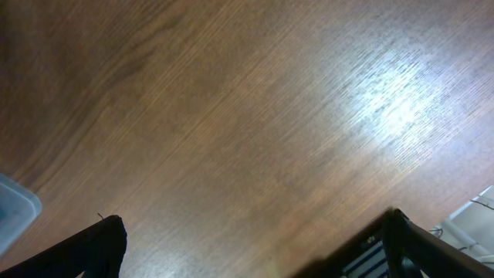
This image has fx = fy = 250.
jaw tips to the container at (x=11, y=208) forward along the gripper's pointing direction (cm)	13.7
the container at (x=11, y=208) side-to-side offset relative to the gripper (cm)	25.1 left
